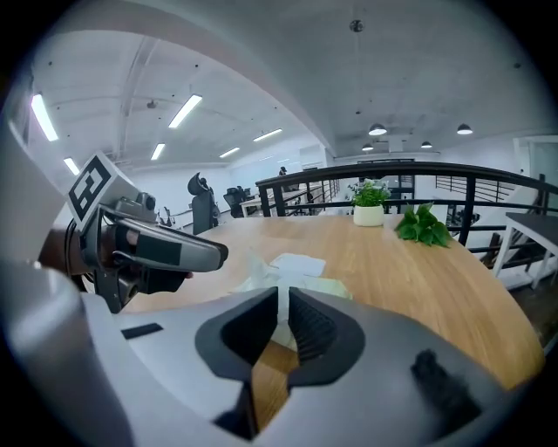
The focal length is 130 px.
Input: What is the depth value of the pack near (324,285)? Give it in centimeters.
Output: Approx. 16.6 centimeters.
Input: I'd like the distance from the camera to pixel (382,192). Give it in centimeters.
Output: Approx. 44.0 centimeters.
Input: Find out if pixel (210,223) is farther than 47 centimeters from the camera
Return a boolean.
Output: True
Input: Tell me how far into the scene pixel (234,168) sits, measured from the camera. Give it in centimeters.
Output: Approx. 594.9 centimeters.
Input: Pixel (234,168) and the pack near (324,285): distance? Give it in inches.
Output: Approx. 267.5 inches.
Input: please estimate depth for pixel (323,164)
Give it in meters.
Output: Approx. 4.754 meters.
